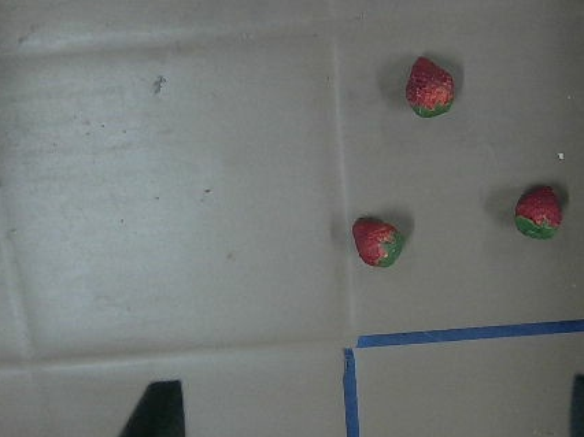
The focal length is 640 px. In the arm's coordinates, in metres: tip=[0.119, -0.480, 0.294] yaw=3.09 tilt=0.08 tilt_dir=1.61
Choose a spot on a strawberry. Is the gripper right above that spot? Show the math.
Strawberry: pixel (431, 82)
Where the gripper would land: (342, 170)
Gap right in the image ≈ 0.057 m
Gap up in the image ≈ 0.062 m
Image right, in the arm's axes = (cos(yaw), sin(yaw)) = (cos(3.09), sin(3.09)) = (-0.999, 0.052)
Image up, in the arm's axes = (-sin(yaw), cos(yaw)) = (-0.052, -0.999)
Move = gap right × image right + gap up × image up = 0.057 × (-0.999, 0.052) + 0.062 × (-0.052, -0.999) = (-0.060, -0.059) m
New position = tip + move = (0.119, -0.480) + (-0.060, -0.059) = (0.059, -0.539) m
Distance to move = √((-0.060)² + (-0.059)²) = 0.084 m
Lined up (within 0.02 m)? 0.084 ≥ 0.02, so no
